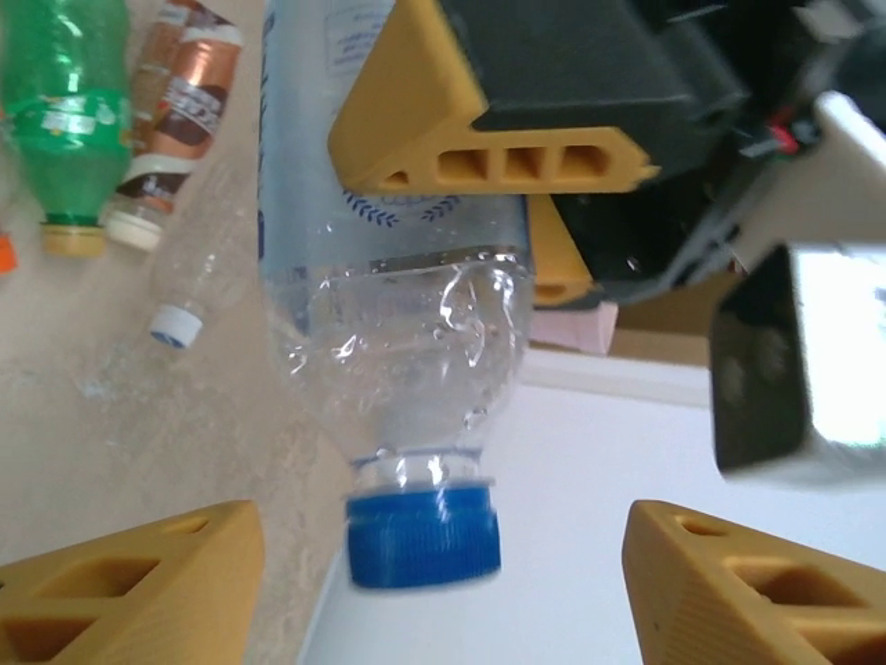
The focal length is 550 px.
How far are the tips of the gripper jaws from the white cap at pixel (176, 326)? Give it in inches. about 13 in
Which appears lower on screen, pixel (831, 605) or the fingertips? pixel (831, 605)
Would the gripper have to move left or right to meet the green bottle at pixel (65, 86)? left
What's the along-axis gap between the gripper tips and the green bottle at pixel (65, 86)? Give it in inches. about 9 in
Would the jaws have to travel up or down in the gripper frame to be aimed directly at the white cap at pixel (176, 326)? down
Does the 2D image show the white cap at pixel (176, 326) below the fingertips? no
